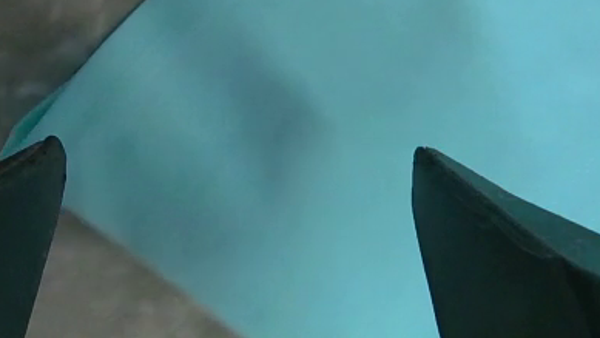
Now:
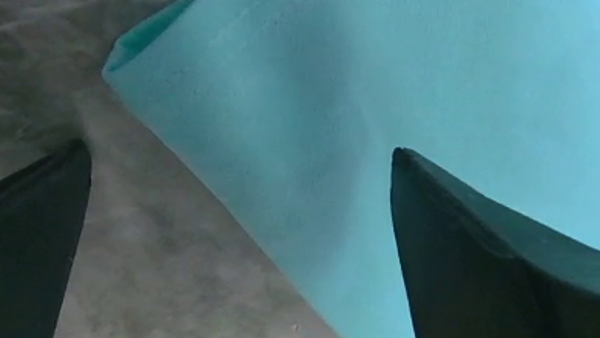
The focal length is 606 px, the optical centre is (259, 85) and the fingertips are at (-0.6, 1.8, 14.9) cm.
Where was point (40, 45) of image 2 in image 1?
out of view
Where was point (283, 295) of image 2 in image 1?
[207, 322]
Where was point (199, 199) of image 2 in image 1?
[109, 251]
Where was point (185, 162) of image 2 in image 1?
[88, 221]
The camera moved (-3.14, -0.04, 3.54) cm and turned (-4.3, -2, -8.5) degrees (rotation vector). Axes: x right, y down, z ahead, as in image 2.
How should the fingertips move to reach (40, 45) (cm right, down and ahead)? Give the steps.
Same point in image 1: out of view, so can't triangulate
Depth ≈ 13.3 cm
Right of the camera = (x - centre x) * depth / focal length = (40 - 259) * 13.3 / 606 = -4.8 cm
Down from the camera = (y - centre y) * depth / focal length = (45 - 85) * 13.3 / 606 = -0.9 cm
Offset = (right, down, depth) - fingertips = (-4.8, -0.9, 13.3) - (-0.6, 1.8, 14.9) = (-4.2, -2.7, -1.6) cm
Between the fingers? no
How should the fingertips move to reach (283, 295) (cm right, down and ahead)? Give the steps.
Same point in image 1: (207, 322)
Lens distortion: small
Without the rotation = (207, 322) rotated by (4.3, 2, 8.5) degrees = (199, 262)
Shift in x = 199 - 283 = -84 px
Pixels from centre = 199 - 259 = -60 px
Depth = (focal length * move right - pixels from centre * move ahead) / shift = (606 * (-3.14) - (-60) * 3.54) / (-84) = (-1902.84 - (-212.4)) / (-84) = -1690.44 / (-84) = 20.1 cm
Right of the camera = (x - centre x) * depth / focal length = (283 - 259) * 20.1 / 606 = 0.8 cm
Down from the camera = (y - centre y) * depth / focal length = (295 - 85) * 20.1 / 606 = 7.0 cm
Offset = (right, down, depth) - fingertips = (0.8, 7.0, 20.1) - (-0.6, 1.8, 14.9) = (1.4, 5.2, 5.2) cm
Between the fingers? no
